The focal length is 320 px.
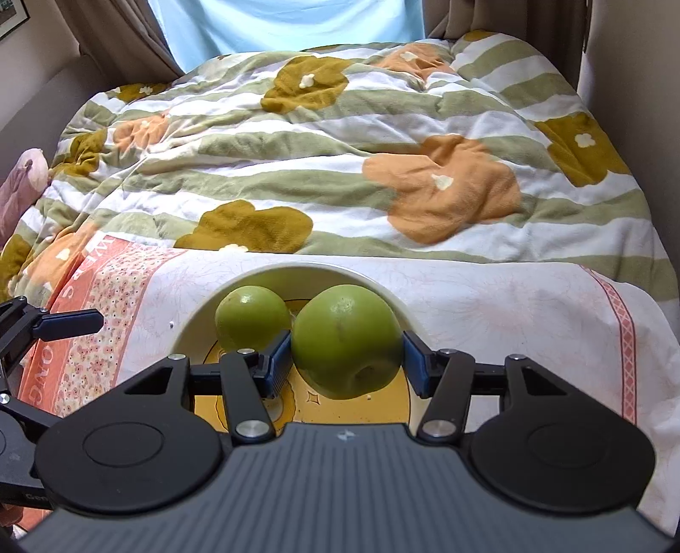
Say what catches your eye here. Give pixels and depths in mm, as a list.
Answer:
- plate (191, 323): 222 mm
- loose fruit (251, 317): 195 mm
- rumpled quilt (340, 169): 565 mm

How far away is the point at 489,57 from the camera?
2.255ft

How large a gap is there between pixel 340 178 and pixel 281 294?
0.361 metres

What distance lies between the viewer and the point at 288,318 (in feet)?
0.690

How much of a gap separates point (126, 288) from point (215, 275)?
12.0 centimetres

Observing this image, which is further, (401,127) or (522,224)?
(401,127)

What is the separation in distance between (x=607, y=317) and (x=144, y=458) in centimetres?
29.6

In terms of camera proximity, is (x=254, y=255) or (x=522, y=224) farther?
(x=522, y=224)

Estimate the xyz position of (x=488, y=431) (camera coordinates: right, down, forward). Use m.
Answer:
(0.029, 0.034, 0.052)

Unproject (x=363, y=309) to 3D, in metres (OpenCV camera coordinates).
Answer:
(0.007, 0.018, 0.121)

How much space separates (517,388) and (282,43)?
146.8cm

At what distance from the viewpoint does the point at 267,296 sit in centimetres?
20.5

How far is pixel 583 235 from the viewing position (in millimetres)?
407

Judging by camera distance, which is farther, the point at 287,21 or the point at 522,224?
the point at 287,21

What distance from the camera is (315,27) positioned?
104.5 cm

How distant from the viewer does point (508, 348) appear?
0.206 metres

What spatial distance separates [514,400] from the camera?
64 millimetres

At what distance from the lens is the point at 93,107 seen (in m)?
0.872
